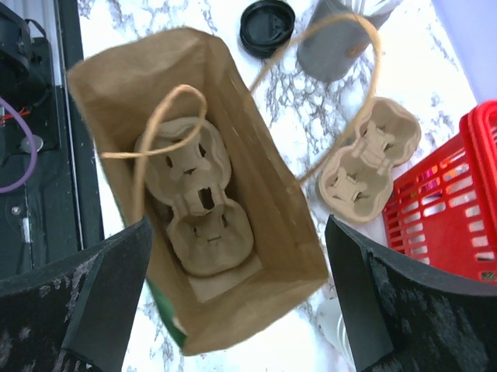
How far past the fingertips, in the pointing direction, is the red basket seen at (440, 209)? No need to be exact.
The red basket seen at (440, 209) is 13 cm ahead.
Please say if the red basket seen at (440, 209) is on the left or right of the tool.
It's right for the red basket seen at (440, 209).
